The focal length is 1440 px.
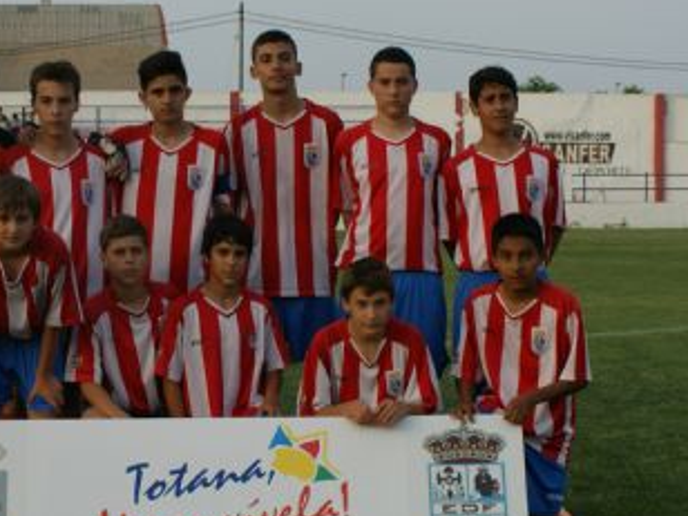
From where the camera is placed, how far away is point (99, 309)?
5.09 m

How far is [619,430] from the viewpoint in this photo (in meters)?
6.94

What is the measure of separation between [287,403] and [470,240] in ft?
7.98

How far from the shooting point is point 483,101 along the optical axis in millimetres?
5520

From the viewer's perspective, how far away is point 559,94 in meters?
43.3

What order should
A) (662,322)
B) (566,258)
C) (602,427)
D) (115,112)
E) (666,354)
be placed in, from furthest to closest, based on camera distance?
1. (115,112)
2. (566,258)
3. (662,322)
4. (666,354)
5. (602,427)

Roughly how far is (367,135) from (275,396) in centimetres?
114

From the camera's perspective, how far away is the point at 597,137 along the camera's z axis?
4327 cm

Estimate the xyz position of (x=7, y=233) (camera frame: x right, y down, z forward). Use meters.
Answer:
(-1.10, -0.08, 4.66)

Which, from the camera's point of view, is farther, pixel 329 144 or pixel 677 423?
pixel 677 423

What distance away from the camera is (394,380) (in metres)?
4.99

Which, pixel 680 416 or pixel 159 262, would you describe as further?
pixel 680 416

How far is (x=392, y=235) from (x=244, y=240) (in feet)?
2.53

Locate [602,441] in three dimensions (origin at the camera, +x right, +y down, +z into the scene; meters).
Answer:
(1.19, 0.85, 6.67)

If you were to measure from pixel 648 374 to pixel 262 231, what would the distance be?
3962 millimetres

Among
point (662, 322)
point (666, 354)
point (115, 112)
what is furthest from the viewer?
point (115, 112)

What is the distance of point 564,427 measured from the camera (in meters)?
5.16

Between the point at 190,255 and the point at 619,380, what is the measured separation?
12.9 ft

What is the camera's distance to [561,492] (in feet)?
16.6

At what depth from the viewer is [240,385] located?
514cm

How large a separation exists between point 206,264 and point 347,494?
1126 mm

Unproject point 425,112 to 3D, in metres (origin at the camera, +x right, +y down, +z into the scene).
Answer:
(2.35, -4.19, 41.60)

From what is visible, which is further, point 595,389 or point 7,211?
point 595,389
